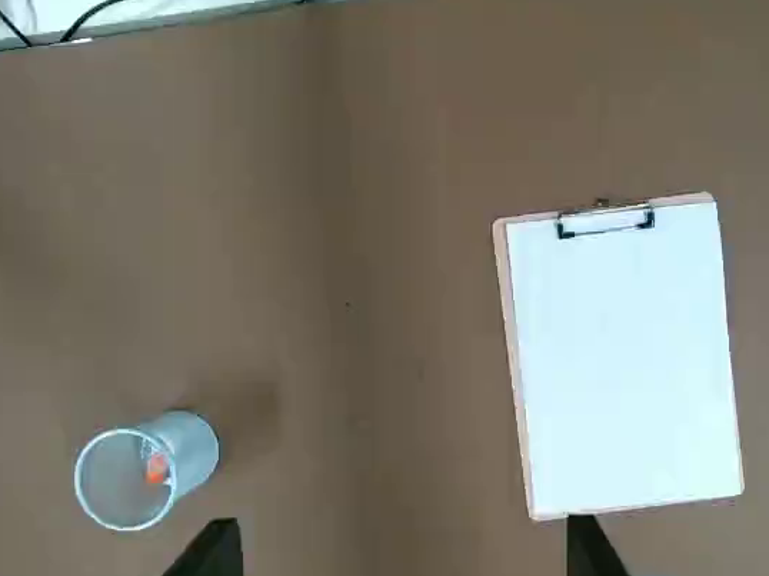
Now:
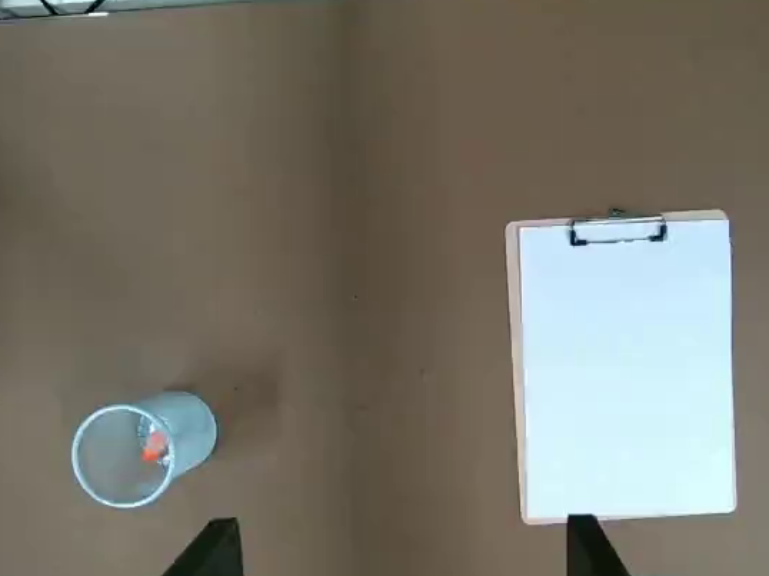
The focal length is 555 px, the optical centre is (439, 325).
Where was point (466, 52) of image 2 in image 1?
[442, 53]
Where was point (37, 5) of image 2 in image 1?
[13, 37]
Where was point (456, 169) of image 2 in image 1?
[440, 170]
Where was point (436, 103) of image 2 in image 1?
[415, 106]
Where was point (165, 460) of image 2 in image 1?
[167, 482]
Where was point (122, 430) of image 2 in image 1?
[123, 454]
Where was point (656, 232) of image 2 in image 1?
[644, 219]
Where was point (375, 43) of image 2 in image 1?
[350, 51]
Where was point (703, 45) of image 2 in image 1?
[679, 30]
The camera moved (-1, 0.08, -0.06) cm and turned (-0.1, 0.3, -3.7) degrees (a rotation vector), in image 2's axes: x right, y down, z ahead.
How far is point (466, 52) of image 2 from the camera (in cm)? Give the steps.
Same point in image 1: (442, 53)
Lens distortion: small
Corrected for the turn = (442, 53) rotated by (0.1, -0.3, 3.7) degrees = (457, 52)
Disparity in x = 457 - 466 = -9 px, too small to triangulate
Estimated depth ≈ 55.5 cm
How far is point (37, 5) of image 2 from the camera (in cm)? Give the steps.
Same point in image 1: (13, 37)
Lens distortion: small
Corrected for the turn = (13, 37) rotated by (0.1, -0.3, 3.7) degrees = (28, 7)
Disparity in x = 28 - 37 = -9 px, too small to triangulate
Estimated depth ≈ 56.4 cm
